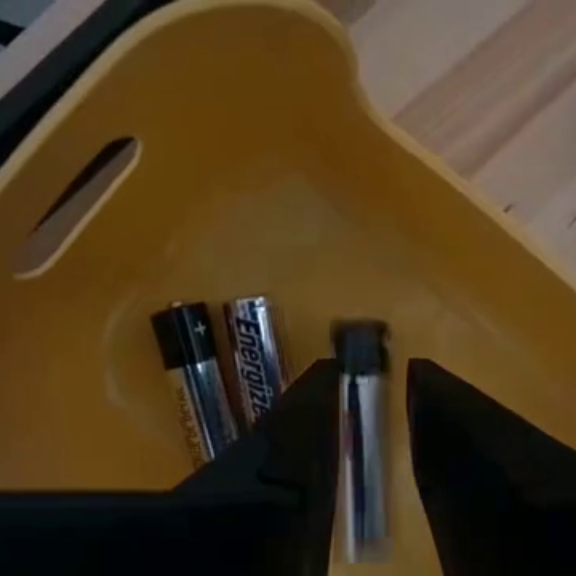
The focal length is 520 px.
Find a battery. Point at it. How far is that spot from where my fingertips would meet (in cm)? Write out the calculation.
Where the fingertips would meet: pixel (368, 383), depth: about 11.0 cm
Battery: pixel (183, 330), depth: about 12.4 cm
Forward = object depth - fingertip depth = 12.4 - 11.0 = 1.4 cm
Right of the fingertips: about -4.3 cm
Down from the fingertips: about -1.0 cm
Total distance = sqrt(forward^2 + right^2 + down^2) = sqrt(1.4^2 + (-4.3)^2 + (-1.0)^2) = 4.6 cm
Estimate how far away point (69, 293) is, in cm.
11.0
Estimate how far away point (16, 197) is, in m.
0.08
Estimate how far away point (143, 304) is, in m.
0.13
